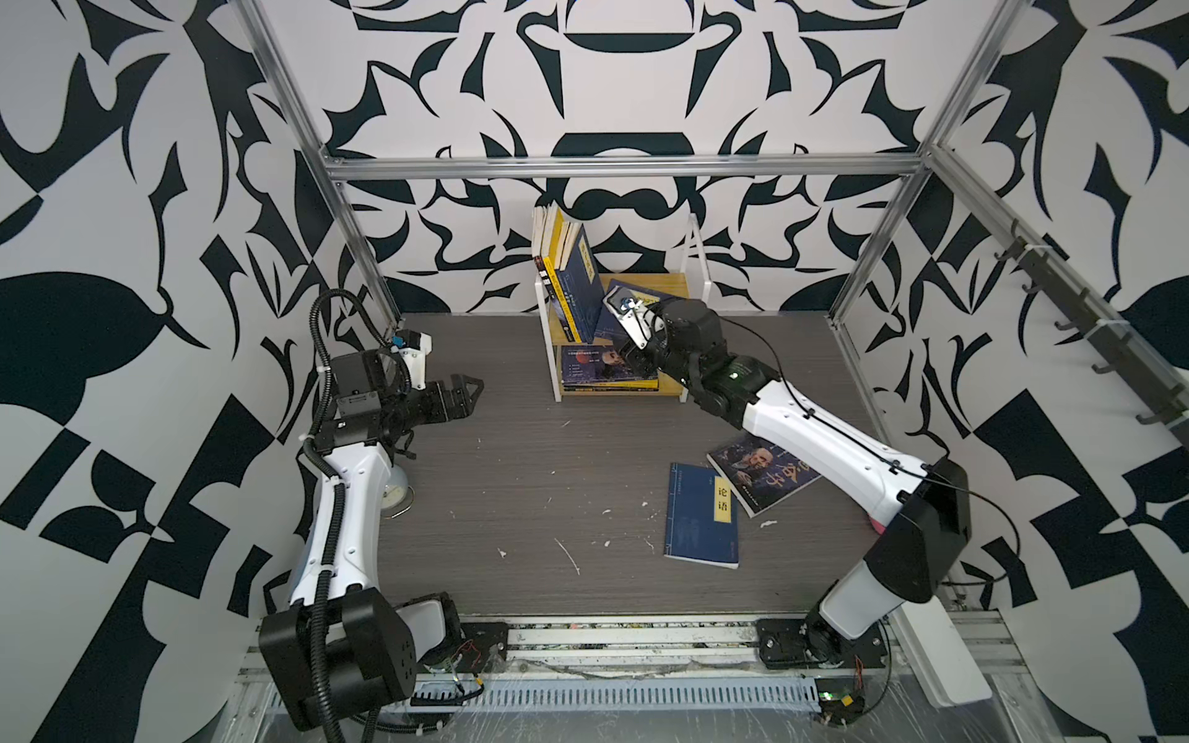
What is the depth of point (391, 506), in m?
0.875
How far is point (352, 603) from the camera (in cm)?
39.7
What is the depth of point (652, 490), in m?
0.931
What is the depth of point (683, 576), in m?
0.847
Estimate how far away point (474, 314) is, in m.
1.280
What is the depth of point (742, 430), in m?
0.579
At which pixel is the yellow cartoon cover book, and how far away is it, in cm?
(558, 285), 79.3 cm
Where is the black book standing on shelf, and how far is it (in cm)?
(543, 272), 77.2 cm
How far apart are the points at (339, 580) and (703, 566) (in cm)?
62.1
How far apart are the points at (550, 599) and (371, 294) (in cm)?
85.6
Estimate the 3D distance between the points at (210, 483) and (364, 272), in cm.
60.2
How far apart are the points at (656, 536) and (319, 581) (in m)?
0.599
